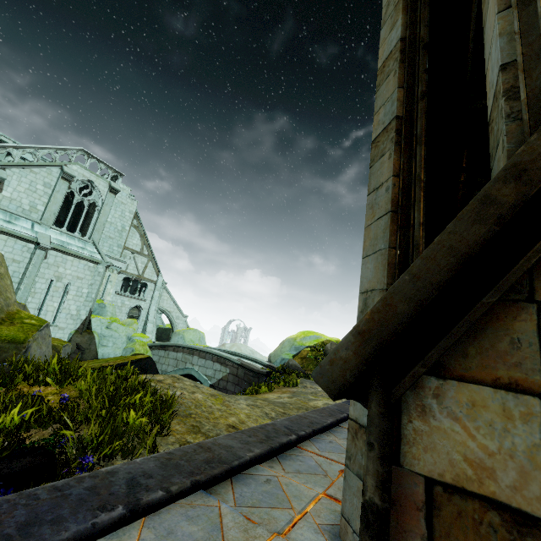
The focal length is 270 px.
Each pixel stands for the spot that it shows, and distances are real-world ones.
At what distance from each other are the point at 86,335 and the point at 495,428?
2402 cm

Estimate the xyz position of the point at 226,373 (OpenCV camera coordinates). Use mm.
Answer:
(-2820, 6526, 17188)

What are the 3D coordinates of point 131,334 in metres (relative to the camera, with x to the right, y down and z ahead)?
(-11.13, 5.11, 21.66)

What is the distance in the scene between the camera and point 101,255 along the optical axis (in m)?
21.0

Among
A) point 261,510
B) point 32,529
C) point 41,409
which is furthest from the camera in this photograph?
point 41,409

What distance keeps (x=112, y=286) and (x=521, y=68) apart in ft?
93.5

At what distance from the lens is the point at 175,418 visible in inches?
184

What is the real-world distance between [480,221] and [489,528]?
93 cm

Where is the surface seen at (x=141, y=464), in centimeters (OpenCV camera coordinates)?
(-129, 195, 271)

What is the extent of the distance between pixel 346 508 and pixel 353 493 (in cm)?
19

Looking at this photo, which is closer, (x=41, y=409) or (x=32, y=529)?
(x=32, y=529)

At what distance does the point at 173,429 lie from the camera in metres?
4.27

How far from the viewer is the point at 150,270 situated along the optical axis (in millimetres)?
29297

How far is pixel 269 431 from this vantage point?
175 inches

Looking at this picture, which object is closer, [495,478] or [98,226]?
[495,478]

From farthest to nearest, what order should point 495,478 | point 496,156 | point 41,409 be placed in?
point 41,409 → point 496,156 → point 495,478

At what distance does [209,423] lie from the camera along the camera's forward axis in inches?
192

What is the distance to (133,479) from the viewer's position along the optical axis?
2.43 meters

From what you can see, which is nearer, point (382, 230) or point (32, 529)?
point (32, 529)

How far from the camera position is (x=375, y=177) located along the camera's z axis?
3.18 m

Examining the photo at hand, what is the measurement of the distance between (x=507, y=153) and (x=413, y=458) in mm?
1250

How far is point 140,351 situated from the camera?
20594 millimetres

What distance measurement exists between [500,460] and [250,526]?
227 cm
